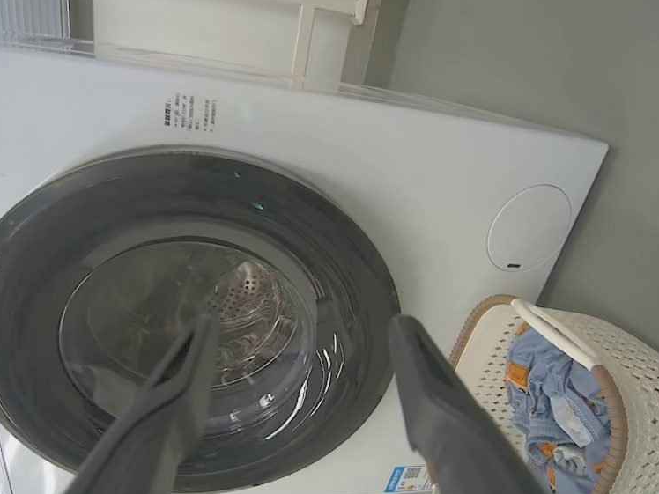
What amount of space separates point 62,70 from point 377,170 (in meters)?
0.291

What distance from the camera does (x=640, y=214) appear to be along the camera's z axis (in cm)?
48.4

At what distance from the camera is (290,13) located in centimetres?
113.2

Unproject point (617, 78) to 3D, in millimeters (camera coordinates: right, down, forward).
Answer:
(327, -192, 525)

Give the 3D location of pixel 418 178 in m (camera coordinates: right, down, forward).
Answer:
(0.088, -0.069, 0.455)

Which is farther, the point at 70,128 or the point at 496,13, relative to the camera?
the point at 496,13

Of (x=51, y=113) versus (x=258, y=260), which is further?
(x=258, y=260)

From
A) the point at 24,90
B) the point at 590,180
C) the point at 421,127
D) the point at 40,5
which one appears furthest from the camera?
the point at 40,5

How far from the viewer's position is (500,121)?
1.577 feet

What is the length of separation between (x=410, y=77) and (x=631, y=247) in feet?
2.219

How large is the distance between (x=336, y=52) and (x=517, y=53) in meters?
0.622

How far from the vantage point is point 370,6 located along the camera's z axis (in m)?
1.112

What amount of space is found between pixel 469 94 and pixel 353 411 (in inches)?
23.09

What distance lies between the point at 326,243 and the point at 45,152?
0.870 feet

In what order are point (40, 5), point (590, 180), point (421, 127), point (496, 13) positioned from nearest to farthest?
point (421, 127), point (590, 180), point (496, 13), point (40, 5)

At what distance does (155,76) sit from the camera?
358 mm

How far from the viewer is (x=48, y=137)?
35.9 cm

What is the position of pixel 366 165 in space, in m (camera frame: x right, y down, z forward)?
(0.034, -0.079, 0.436)

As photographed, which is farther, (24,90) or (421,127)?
(421,127)

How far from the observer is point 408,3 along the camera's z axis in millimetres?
1078

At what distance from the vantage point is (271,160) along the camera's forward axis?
41.1 cm

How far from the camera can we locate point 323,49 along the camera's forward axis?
3.932ft

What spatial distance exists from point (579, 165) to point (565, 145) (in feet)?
0.107
